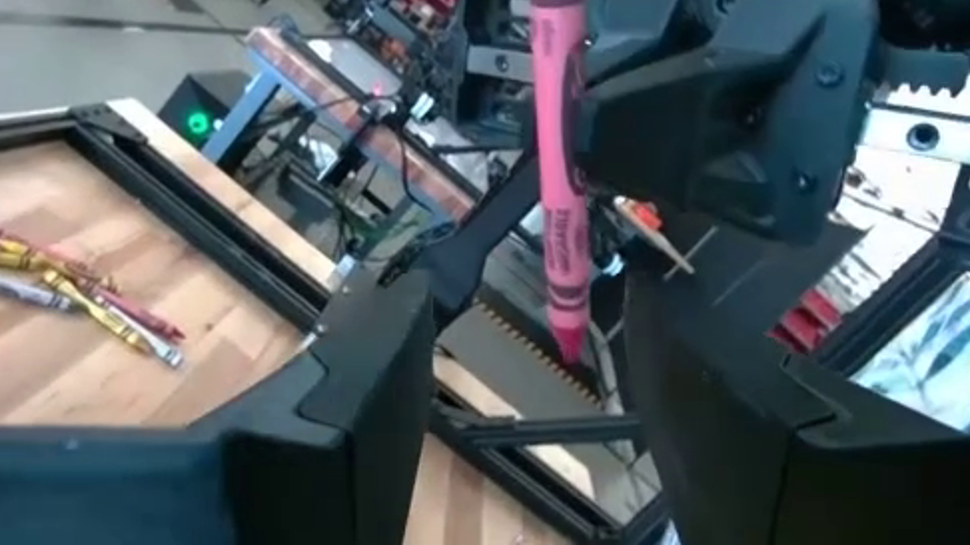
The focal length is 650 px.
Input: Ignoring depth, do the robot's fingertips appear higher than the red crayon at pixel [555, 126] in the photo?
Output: no
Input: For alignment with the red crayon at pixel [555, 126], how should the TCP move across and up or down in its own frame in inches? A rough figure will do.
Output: 0 right and 1 up
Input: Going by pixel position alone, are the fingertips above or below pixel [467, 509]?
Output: above
